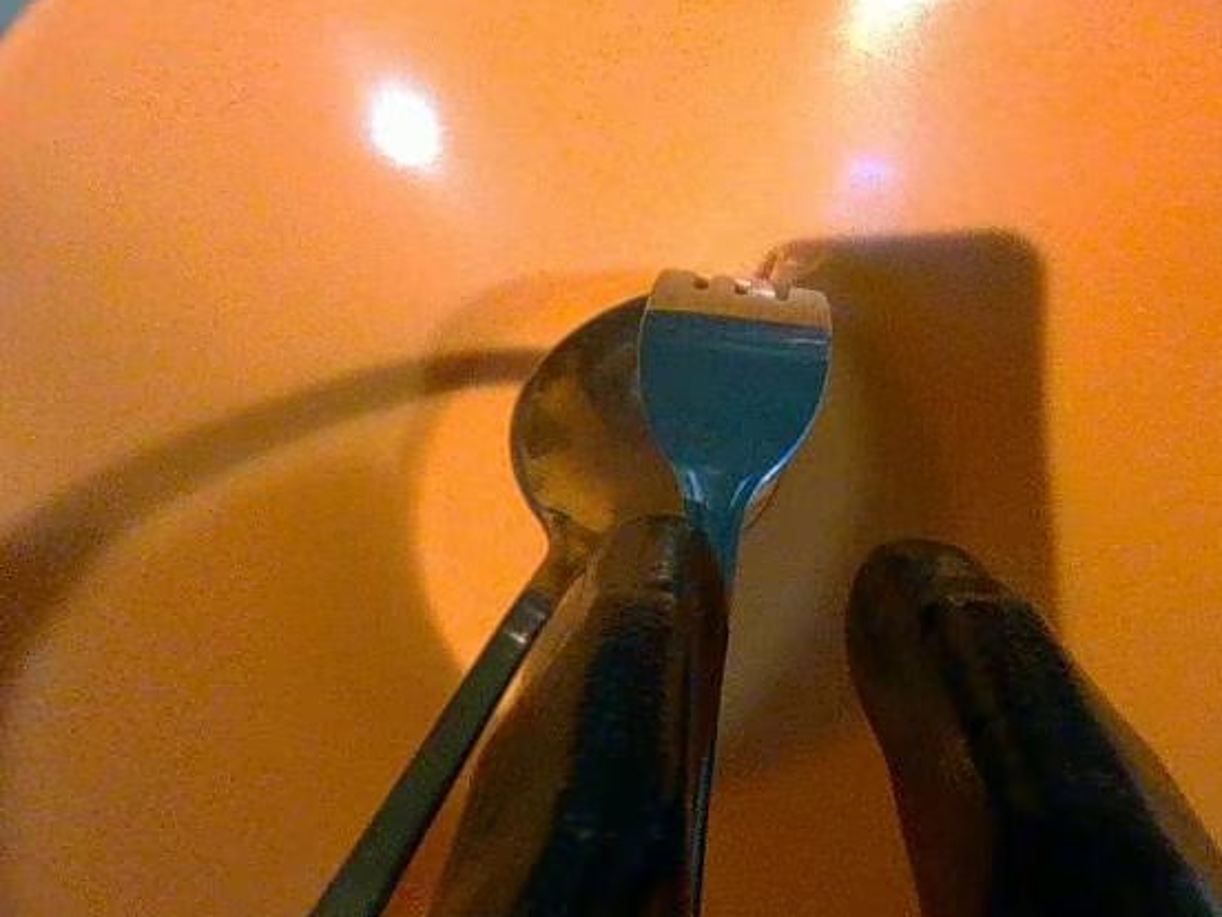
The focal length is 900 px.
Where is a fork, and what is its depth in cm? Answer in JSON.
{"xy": [731, 386], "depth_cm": 12.9}
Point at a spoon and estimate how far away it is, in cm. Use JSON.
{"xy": [565, 455], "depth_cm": 14.1}
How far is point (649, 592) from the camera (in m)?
0.079
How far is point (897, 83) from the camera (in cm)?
13.3
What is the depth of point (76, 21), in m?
0.114
